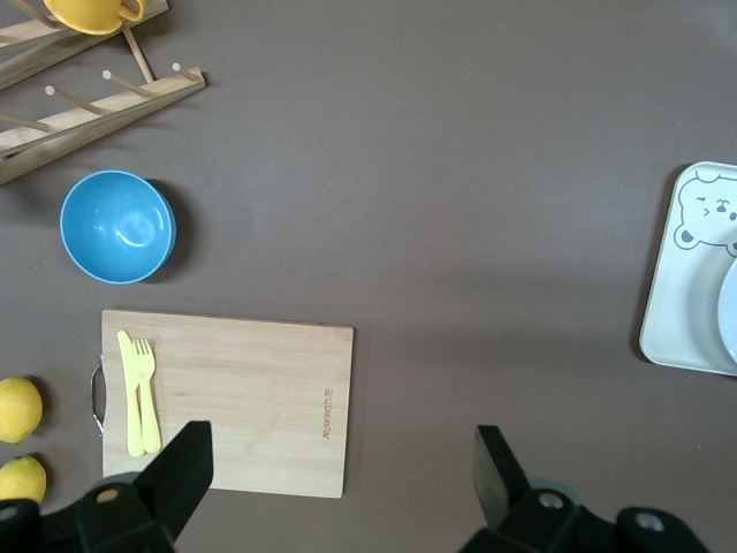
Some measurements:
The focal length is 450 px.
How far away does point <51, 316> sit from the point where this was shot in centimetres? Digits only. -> 59.2
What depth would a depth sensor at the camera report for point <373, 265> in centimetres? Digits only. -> 58.2
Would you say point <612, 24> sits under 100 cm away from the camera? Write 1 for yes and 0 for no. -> 1
